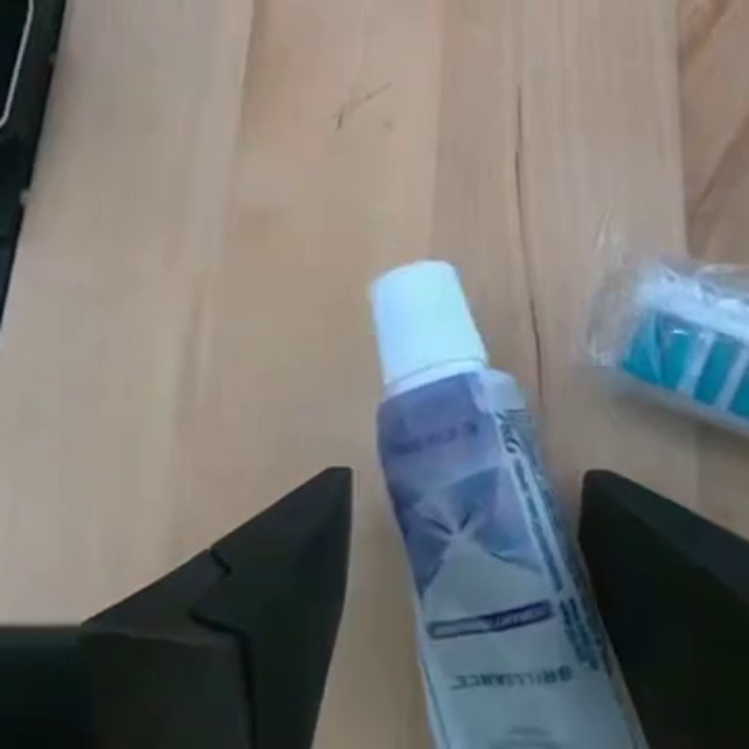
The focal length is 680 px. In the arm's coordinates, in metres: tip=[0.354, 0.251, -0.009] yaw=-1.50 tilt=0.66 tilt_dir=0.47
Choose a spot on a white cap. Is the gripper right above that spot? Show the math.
White cap: at (427, 325)
Spot straight below the gripper: (483, 493)
Offset right in the picture ≈ -0.004 m
Offset up in the picture ≈ 0.023 m
Picture right, in the arm's axes = (cos(yaw), sin(yaw)) = (cos(-1.50), sin(-1.50)) = (0.071, -0.997)
Picture up, in the arm's axes = (-sin(yaw), cos(yaw)) = (0.997, 0.071)
Move = offset right × picture right + offset up × picture up = -0.004 × (0.071, -0.997) + 0.023 × (0.997, 0.071) = (0.023, 0.006) m
New position = tip + move = (0.354, 0.251) + (0.023, 0.006) = (0.377, 0.257) m
Length of the move = √(0.023² + 0.006²) = 0.024 m
Lined up (within 0.02 m)? 0.024 ≥ 0.02, so no
